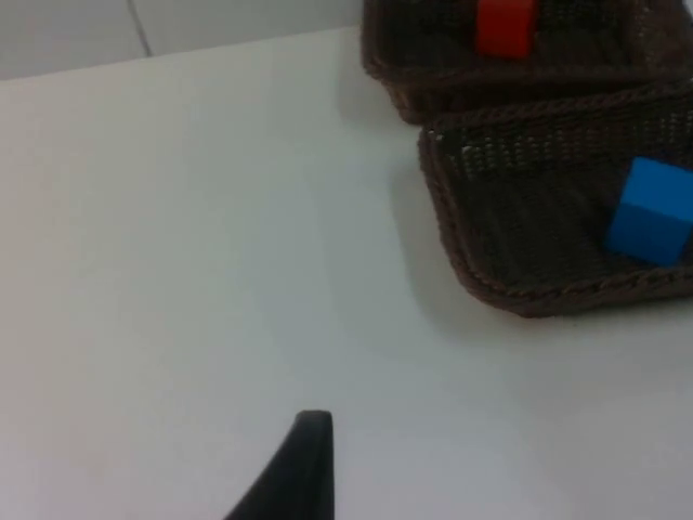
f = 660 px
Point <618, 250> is 1.6 cm above the table.
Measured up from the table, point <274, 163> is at 0.0 cm.
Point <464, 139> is 5.0 cm above the table.
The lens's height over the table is 39.6 cm.
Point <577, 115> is 5.7 cm above the table.
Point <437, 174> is 6.4 cm above the table.
